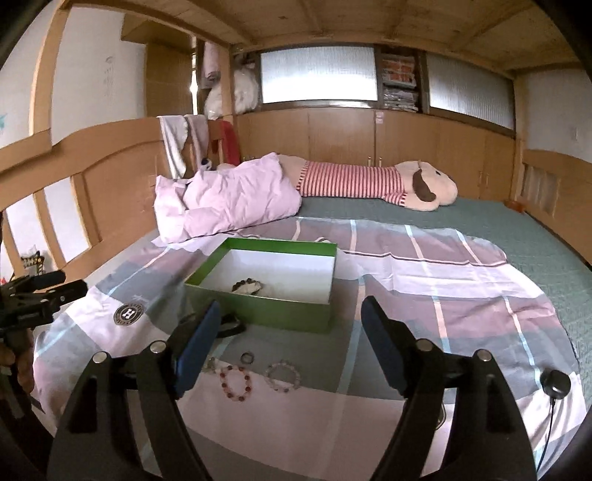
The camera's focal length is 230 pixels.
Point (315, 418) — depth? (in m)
0.230
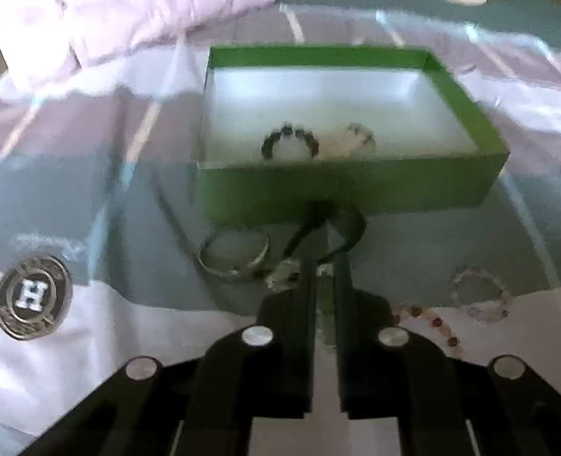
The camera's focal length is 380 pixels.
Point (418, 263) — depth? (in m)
0.305
